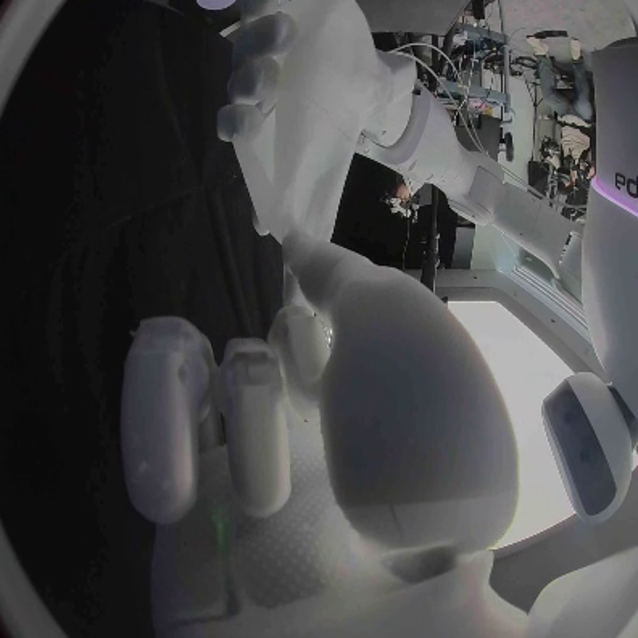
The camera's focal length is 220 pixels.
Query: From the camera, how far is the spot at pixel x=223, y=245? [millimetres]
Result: 903 mm.
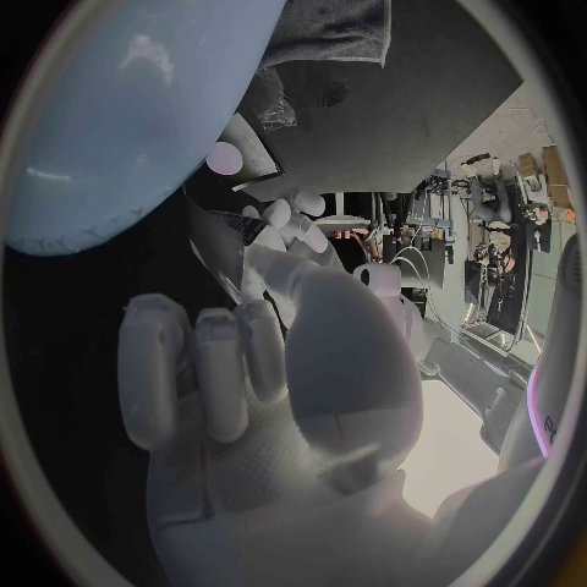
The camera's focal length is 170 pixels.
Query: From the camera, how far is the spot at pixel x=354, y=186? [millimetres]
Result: 508 mm.
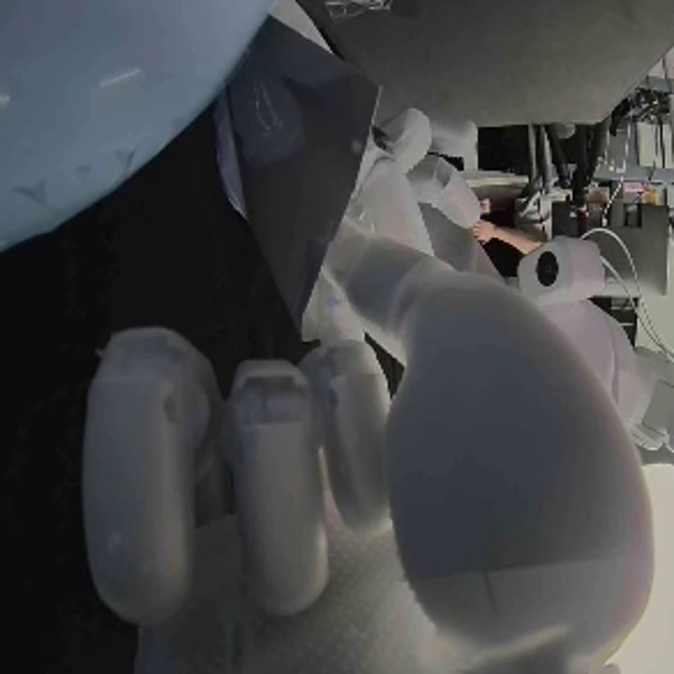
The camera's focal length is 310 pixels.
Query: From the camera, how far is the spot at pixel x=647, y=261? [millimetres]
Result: 864 mm.
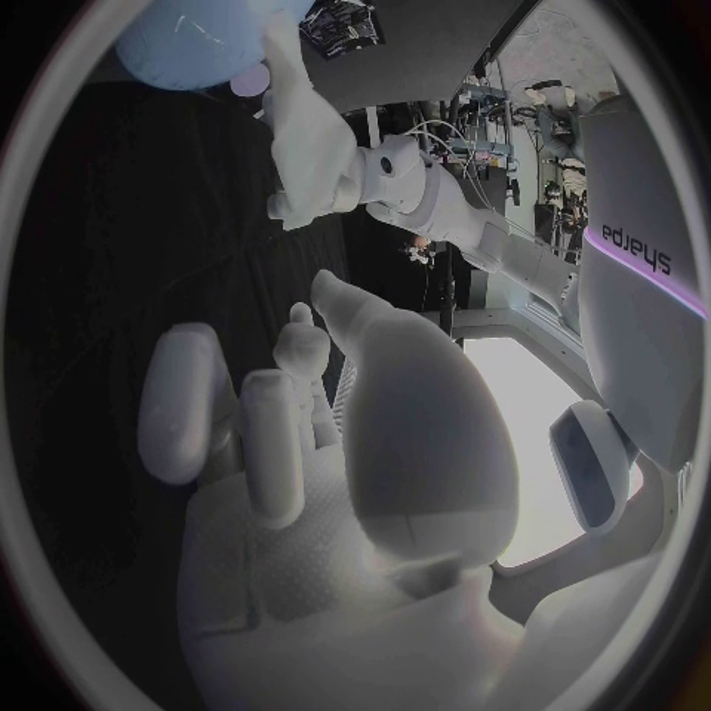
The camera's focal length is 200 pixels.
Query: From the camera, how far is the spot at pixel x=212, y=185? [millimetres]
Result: 546 mm.
